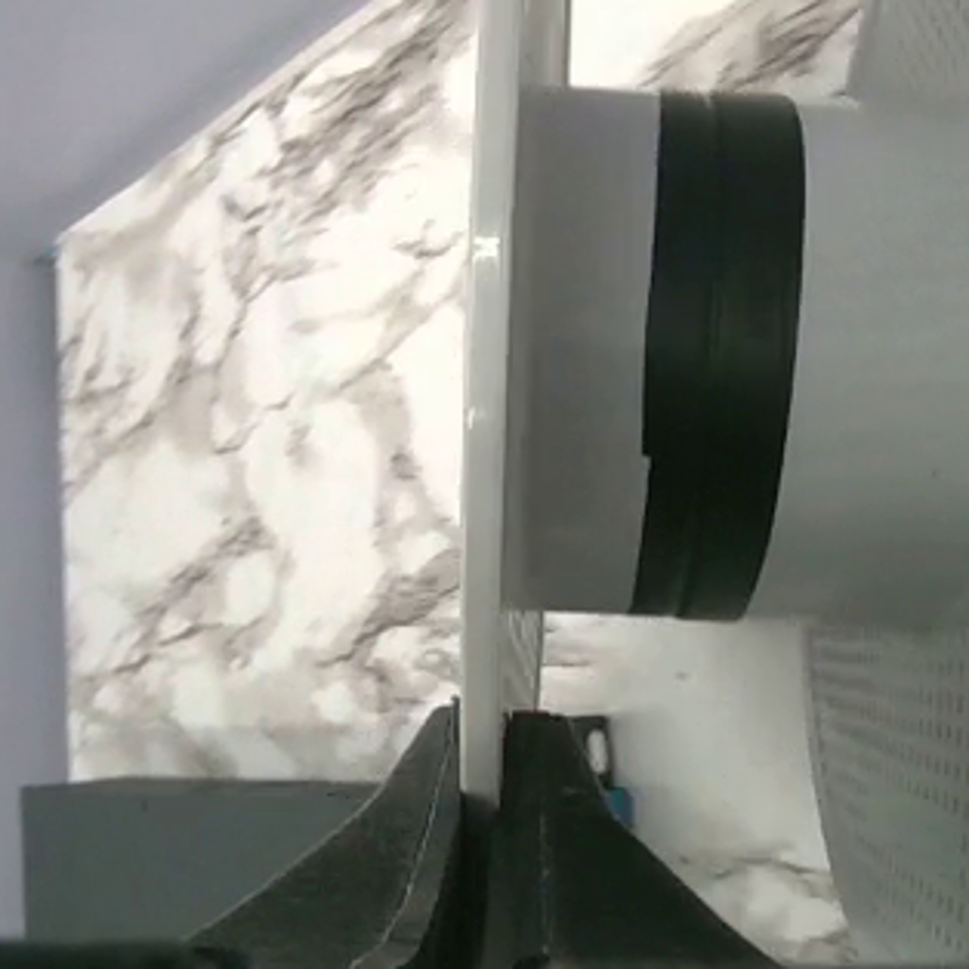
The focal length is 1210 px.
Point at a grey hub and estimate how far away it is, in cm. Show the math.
Location: (751, 347)
Opposite edges: (761, 619), (770, 97)
Apparent size = √((770 − 761)² + (619 − 97)²) = 522 px
True size ≈ 6.9 cm
Distance = focal length × true size ÷ apparent size = 1210 × 6.9 ÷ 522 = 16.0 cm
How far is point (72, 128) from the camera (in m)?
0.505
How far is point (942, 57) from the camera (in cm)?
16.7
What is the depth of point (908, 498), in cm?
15.1
